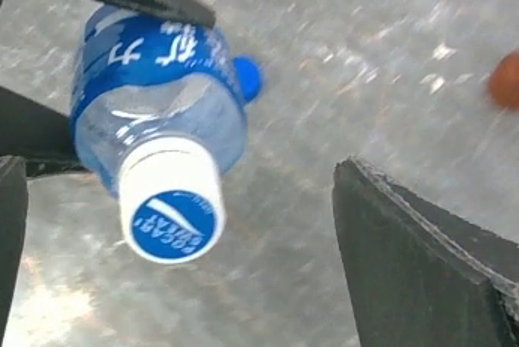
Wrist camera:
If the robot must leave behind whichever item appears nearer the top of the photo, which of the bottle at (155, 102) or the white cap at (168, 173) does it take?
the white cap
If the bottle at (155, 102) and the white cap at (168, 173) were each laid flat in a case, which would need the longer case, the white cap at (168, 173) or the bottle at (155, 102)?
the bottle
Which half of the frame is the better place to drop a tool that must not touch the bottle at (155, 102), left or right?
right
